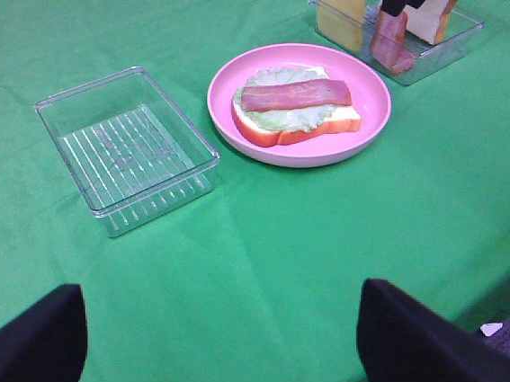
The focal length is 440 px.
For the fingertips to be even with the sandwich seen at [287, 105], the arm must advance 41.1 centimetres.
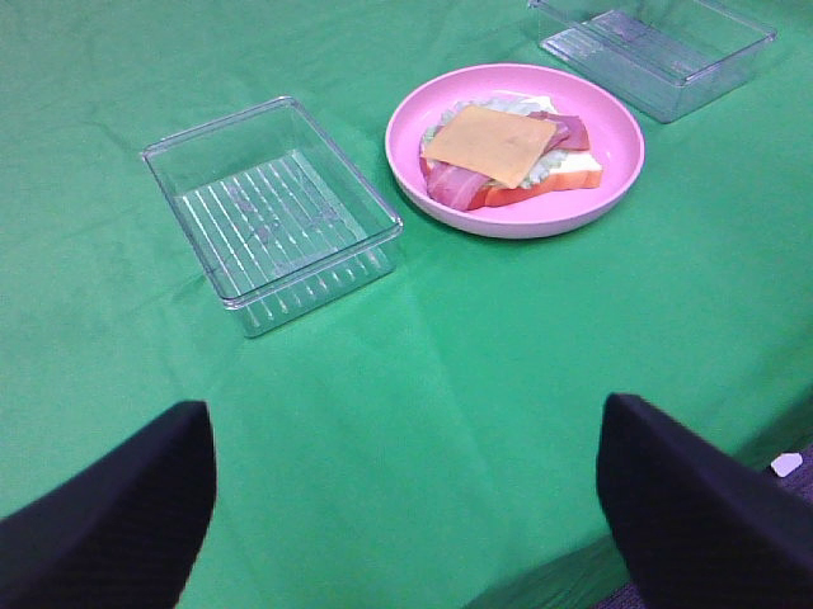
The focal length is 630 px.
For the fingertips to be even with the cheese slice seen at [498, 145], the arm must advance 41.3 centimetres.
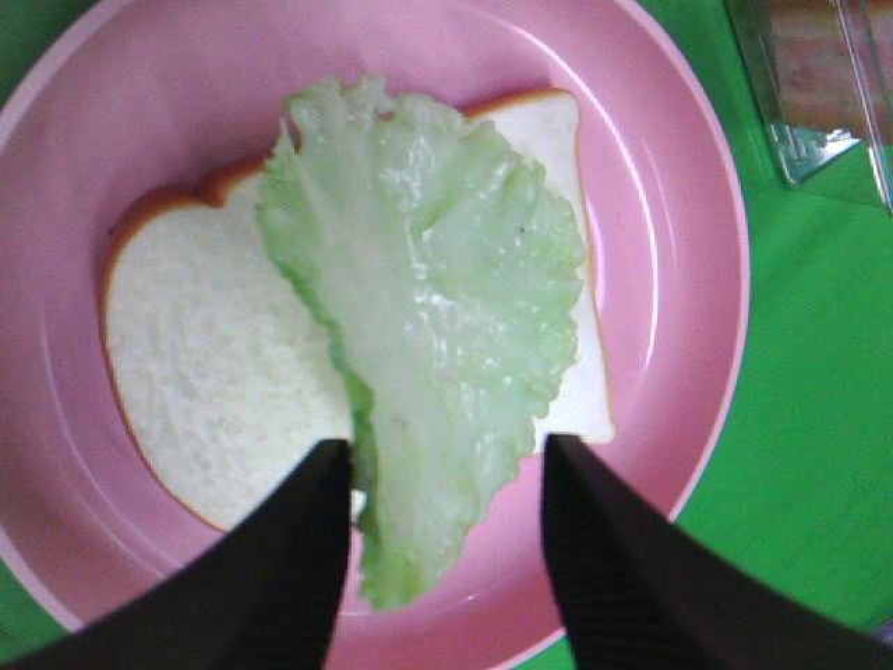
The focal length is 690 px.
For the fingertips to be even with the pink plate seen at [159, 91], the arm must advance 6.5 centimetres.
